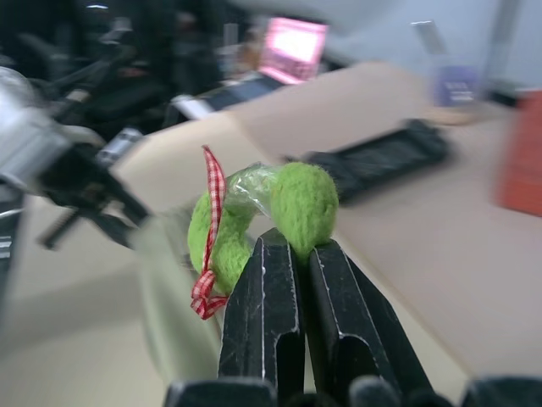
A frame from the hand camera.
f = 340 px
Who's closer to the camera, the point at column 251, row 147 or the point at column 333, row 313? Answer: the point at column 333, row 313
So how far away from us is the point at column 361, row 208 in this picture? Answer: 430 mm
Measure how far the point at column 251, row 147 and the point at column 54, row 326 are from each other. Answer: 372 mm
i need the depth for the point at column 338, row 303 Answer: 63 mm
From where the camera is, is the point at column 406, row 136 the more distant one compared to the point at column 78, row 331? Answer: yes
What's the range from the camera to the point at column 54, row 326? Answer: 359 mm
